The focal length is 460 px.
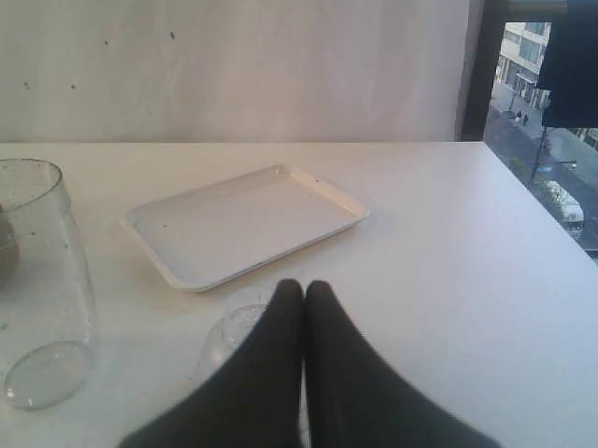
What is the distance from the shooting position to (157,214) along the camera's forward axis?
53.2 centimetres

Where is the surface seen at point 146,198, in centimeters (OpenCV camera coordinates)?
(-19.1, -0.6, 58.3)

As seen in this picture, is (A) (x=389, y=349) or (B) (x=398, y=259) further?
(B) (x=398, y=259)

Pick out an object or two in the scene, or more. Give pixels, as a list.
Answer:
- window (542,122)

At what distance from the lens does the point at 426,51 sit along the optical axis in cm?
67.3

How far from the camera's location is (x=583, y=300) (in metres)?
0.401

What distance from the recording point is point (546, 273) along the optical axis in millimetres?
434

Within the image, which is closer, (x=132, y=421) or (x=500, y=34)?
(x=132, y=421)

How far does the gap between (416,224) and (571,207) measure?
5.510 ft

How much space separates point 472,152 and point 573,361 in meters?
0.410

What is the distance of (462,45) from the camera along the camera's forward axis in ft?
2.196

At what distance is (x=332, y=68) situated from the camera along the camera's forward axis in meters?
0.683

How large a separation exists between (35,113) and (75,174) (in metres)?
0.145

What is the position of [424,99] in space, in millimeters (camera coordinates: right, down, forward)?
(195, -160, 709)

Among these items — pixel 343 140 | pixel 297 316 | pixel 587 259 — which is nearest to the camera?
pixel 297 316

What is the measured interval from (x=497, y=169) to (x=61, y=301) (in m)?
0.561

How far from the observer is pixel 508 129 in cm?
229.6

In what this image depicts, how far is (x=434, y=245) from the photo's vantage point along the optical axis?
1.570ft
